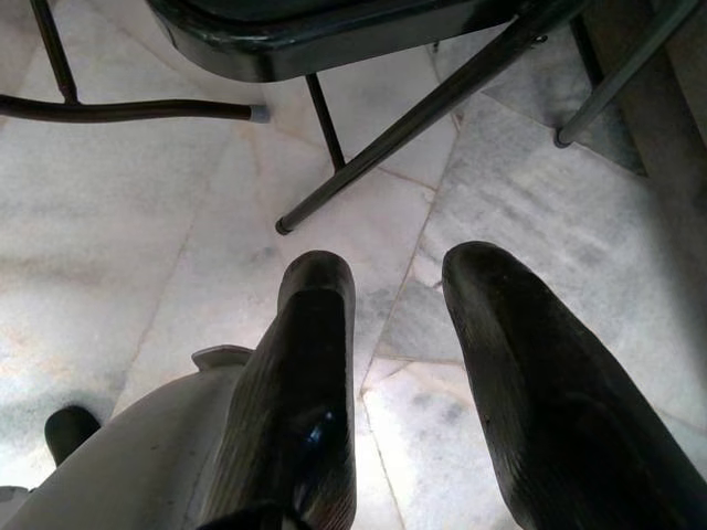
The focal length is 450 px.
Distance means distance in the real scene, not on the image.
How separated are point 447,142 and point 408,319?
0.876ft

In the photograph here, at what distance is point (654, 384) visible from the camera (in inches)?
25.90

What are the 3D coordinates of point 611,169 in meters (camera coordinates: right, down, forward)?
(0.386, -0.138, 0.665)

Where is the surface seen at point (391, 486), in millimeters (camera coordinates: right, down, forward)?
(54, 320, 634)

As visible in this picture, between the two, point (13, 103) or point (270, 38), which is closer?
point (270, 38)

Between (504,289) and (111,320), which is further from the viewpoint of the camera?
(111,320)

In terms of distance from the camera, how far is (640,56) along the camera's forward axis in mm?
441

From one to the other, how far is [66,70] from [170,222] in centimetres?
22.0

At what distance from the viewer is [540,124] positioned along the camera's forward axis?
66.6 centimetres

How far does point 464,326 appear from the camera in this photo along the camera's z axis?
0.092 m

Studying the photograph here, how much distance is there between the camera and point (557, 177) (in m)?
0.662

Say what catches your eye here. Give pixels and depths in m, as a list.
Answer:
- chair (333, 33): 0.237 m
- pale marble floor (134, 254): 0.639 m

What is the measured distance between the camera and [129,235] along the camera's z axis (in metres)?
0.640

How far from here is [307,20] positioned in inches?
9.21

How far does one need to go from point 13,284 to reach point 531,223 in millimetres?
757

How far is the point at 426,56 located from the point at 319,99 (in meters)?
0.261

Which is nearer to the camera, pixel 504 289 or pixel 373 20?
pixel 504 289

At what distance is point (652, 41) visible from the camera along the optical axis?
41.5 cm
